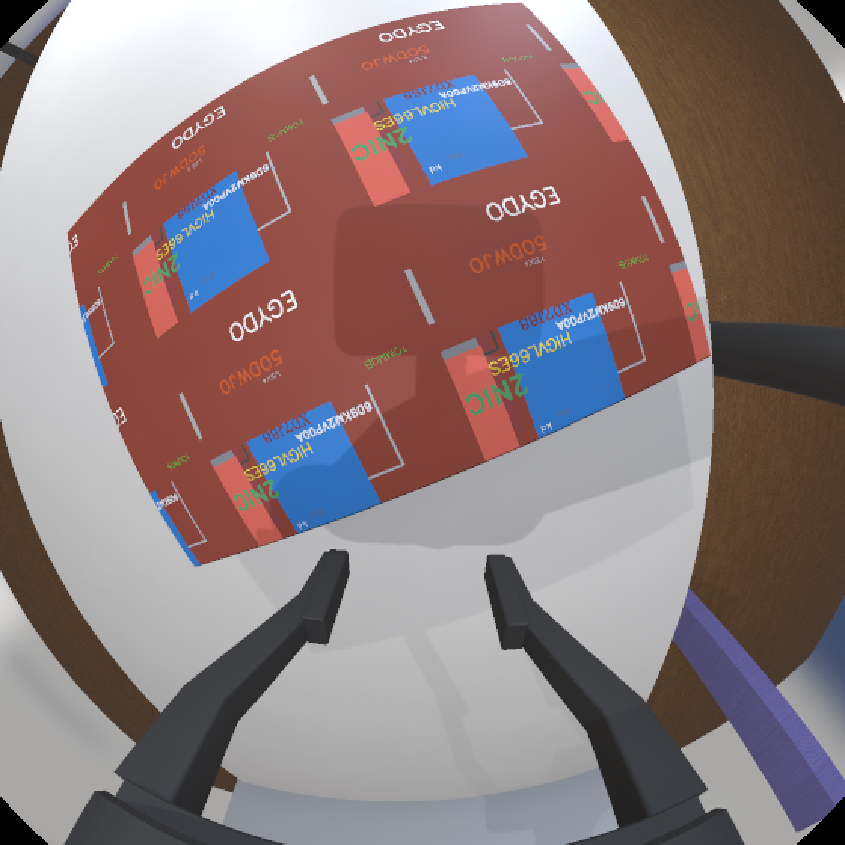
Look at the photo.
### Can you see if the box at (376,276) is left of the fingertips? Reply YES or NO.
YES

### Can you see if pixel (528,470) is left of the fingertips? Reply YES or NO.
NO

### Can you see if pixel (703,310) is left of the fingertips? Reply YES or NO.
NO

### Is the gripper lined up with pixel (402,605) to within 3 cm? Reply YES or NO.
NO

